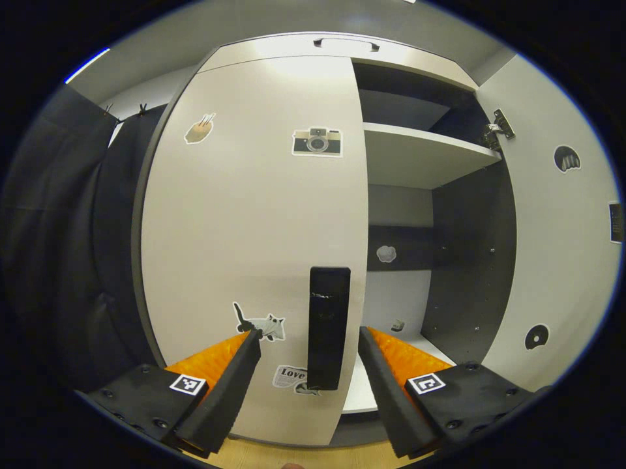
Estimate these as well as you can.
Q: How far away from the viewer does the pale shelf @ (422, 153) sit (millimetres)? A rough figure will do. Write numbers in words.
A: Two hundred seventy-one millimetres.
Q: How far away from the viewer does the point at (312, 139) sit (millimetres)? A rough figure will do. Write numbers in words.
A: One hundred ninety-two millimetres.
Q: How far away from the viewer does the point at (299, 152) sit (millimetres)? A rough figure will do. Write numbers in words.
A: One hundred ninety-two millimetres.
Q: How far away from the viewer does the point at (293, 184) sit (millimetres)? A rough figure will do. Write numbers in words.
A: One hundred ninety-one millimetres.
